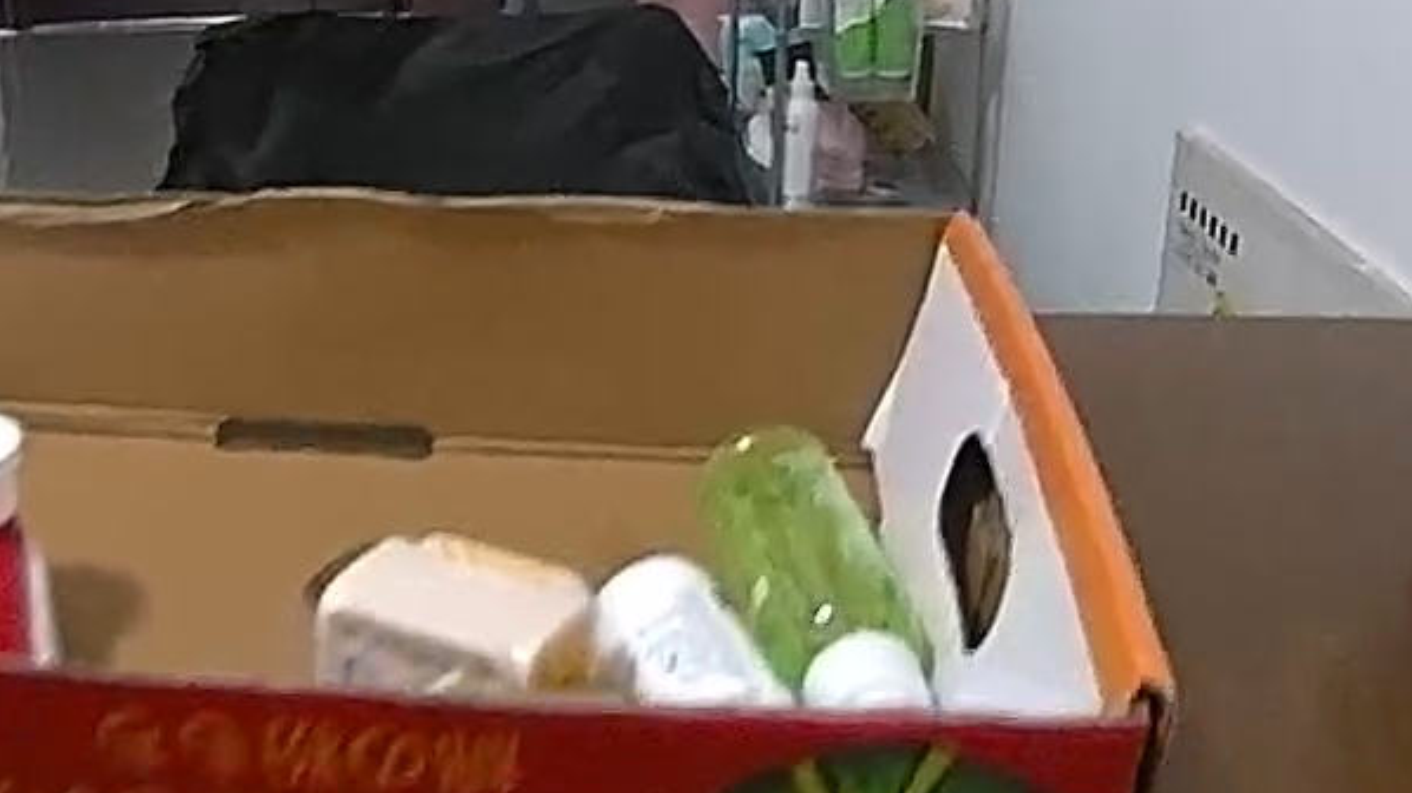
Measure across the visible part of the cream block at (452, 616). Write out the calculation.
Actual span ≈ 4.9 cm
Opposite edges: (313, 609), (588, 624)
Span in the image = √((588 - 313)² + (624 - 609)²) = 275 px
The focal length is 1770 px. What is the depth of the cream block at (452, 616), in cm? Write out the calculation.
Distance = focal length · actual span / span in the image = 1770 · 4.9 / 275 = 31.5 cm
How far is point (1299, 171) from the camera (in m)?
1.222
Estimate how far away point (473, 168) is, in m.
1.538
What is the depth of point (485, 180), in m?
1.539
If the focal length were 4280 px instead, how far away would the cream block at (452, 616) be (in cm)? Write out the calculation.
Distance = focal length · actual span / span in the image = 4280 · 4.9 / 275 = 76.3 cm
